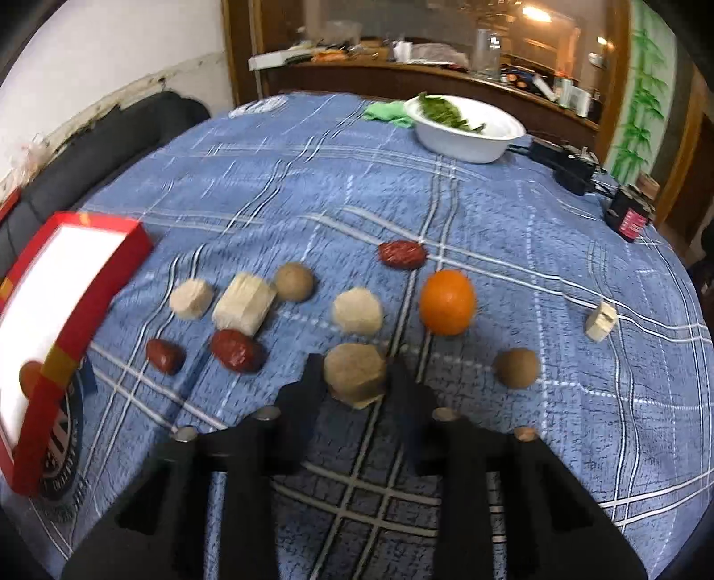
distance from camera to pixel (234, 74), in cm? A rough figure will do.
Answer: 85
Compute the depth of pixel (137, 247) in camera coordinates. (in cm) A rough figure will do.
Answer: 16
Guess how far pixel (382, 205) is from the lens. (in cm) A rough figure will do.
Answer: 18
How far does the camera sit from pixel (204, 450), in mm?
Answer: 63
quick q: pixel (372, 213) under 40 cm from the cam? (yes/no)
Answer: yes
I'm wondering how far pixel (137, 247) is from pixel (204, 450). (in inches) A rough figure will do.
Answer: 7
